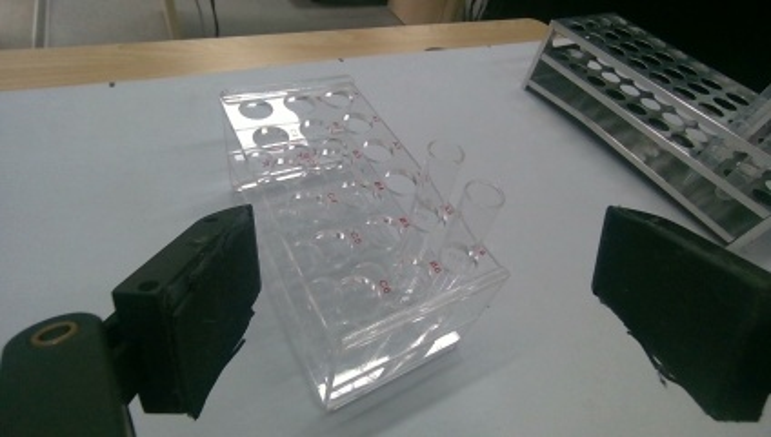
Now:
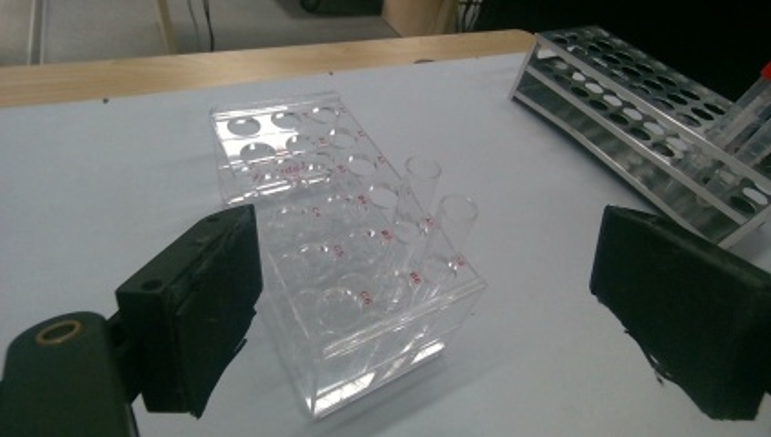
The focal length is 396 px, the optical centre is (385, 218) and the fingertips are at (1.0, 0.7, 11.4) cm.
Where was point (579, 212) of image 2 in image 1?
[594, 203]
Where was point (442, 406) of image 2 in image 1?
[458, 400]
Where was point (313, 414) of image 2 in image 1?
[327, 406]
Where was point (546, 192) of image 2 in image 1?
[561, 183]
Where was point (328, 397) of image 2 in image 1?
[341, 390]
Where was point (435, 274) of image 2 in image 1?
[455, 263]
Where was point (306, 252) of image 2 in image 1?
[321, 239]
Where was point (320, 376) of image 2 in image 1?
[337, 367]
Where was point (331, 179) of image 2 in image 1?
[344, 166]
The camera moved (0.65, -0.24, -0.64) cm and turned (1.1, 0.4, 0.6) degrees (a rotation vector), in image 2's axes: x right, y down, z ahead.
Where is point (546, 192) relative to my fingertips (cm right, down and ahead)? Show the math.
In image 1: (561, 183)
Lens distortion: small
Without the rotation = (561, 183) rotated by (-1.1, -0.4, -0.6) degrees = (557, 189)
Parallax in x = 557 - 546 = 11 px
Pixels from centre = 557 - 385 = 172 px
Depth = (focal length * move right - pixels from centre * move ahead) / parallax = (396 * 0.65 - 172 * (-0.64)) / 11 = (257.4 - (-110.08)) / 11 = 367.48 / 11 = 33.4 cm
Right of the camera = (x - centre x) * depth / focal length = (546 - 385) * 33.4 / 396 = 13.6 cm
Down from the camera = (y - centre y) * depth / focal length = (192 - 218) * 33.4 / 396 = -2.2 cm
Offset = (right, down, depth) - fingertips = (13.6, -2.2, 33.4) - (1.0, 0.7, 11.4) = (12.6, -2.9, 22.0) cm
If I closed now, would that point be between the fingertips? no
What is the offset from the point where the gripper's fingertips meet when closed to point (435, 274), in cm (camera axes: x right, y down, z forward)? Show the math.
In image 1: (455, 263)
Lens distortion: small
Without the rotation = (455, 263) rotated by (-1.1, -0.4, -0.6) degrees = (453, 270)
Parallax in x = 453 - 435 = 18 px
Pixels from centre = 453 - 385 = 68 px
Depth = (focal length * move right - pixels from centre * move ahead) / parallax = (396 * 0.65 - 68 * (-0.64)) / 18 = (257.4 - (-43.52)) / 18 = 300.92 / 18 = 16.7 cm
Right of the camera = (x - centre x) * depth / focal length = (435 - 385) * 16.7 / 396 = 2.1 cm
Down from the camera = (y - centre y) * depth / focal length = (274 - 218) * 16.7 / 396 = 2.4 cm
Offset = (right, down, depth) - fingertips = (2.1, 2.4, 16.7) - (1.0, 0.7, 11.4) = (1.1, 1.7, 5.3) cm
If I closed now, would that point be between the fingertips? no
